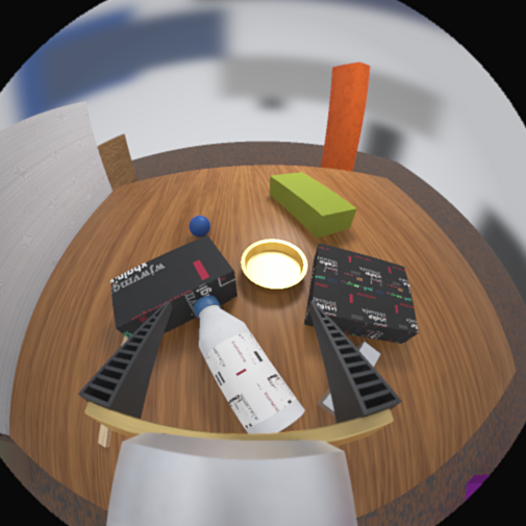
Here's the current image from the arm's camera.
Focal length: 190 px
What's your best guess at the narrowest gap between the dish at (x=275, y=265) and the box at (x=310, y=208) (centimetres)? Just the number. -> 6.9
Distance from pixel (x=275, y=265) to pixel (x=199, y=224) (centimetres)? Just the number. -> 14.7
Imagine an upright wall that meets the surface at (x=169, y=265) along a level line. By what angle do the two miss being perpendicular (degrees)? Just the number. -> 0
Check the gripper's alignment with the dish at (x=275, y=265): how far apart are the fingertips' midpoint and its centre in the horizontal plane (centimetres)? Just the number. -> 13.8
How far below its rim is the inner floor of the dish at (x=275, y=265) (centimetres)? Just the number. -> 1.6
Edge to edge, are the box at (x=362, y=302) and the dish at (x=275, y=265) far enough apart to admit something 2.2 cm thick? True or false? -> False
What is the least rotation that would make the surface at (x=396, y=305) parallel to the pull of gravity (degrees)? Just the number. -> 90
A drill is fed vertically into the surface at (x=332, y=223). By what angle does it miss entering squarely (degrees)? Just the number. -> 90
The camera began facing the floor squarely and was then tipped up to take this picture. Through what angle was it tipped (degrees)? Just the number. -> 43
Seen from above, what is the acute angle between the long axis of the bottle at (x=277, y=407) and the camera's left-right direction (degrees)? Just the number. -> 57
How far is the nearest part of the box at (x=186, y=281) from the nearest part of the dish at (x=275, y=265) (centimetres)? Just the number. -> 2.1
